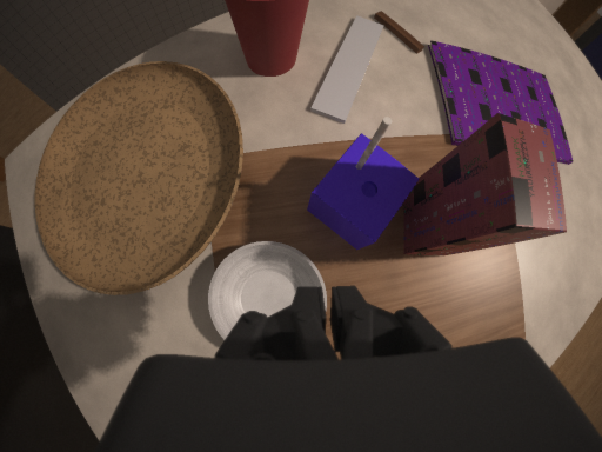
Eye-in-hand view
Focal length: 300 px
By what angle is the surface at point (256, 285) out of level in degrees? 0°
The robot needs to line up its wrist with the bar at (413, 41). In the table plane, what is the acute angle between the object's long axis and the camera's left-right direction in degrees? 51°
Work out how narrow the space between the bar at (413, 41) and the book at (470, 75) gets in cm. 1.0 cm
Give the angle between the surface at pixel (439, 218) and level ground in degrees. 90°
